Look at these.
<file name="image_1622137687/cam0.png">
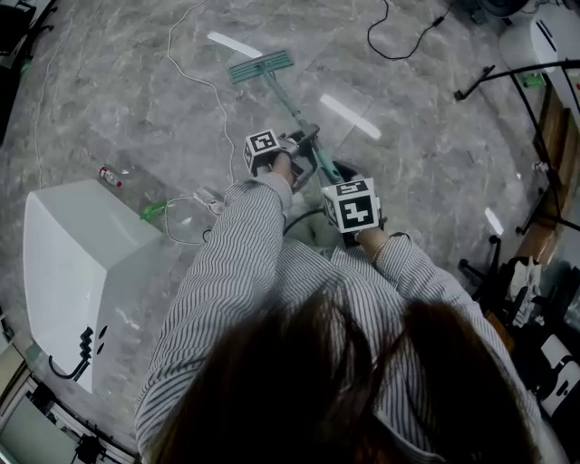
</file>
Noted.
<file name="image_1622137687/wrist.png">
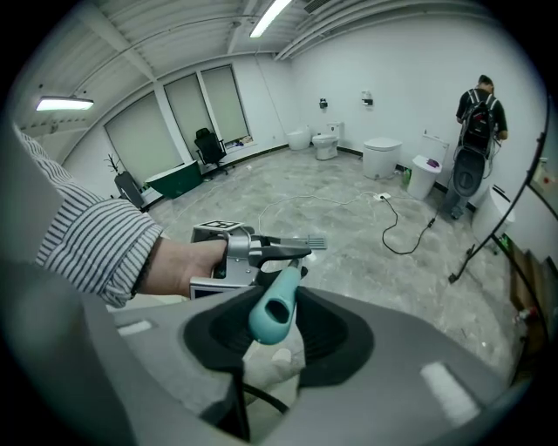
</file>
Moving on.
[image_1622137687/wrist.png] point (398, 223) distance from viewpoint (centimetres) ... 97.6
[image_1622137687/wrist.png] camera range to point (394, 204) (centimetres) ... 115.7
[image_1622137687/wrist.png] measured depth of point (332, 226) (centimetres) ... 112.4
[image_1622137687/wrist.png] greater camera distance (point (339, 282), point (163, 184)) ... point (163, 184)
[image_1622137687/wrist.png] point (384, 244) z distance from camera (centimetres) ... 87.7
